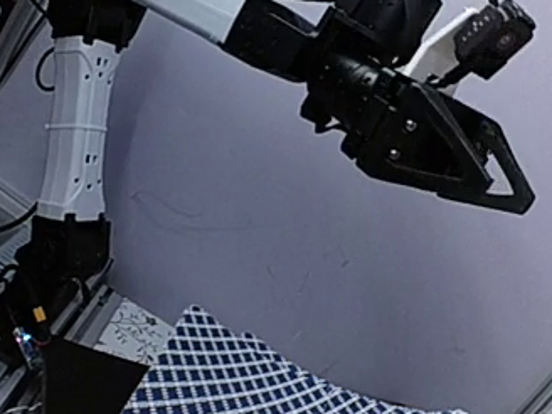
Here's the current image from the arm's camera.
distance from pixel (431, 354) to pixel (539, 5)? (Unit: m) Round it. around 0.56 m
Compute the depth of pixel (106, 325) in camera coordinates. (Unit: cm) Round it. around 73 cm
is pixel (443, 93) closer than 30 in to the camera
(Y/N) Y
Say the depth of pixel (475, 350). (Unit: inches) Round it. around 35 in
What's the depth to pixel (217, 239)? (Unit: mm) around 840 mm
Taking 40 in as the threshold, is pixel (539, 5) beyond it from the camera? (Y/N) N
